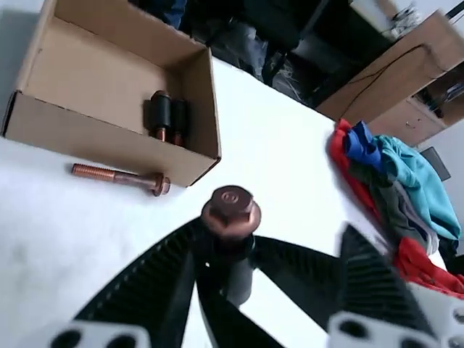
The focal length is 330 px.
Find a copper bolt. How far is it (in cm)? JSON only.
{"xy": [231, 210], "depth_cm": 10.5}
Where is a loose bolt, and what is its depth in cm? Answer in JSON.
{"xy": [119, 175], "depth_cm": 25.7}
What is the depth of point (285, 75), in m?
2.203
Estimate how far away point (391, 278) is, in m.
0.092
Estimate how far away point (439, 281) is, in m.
0.420
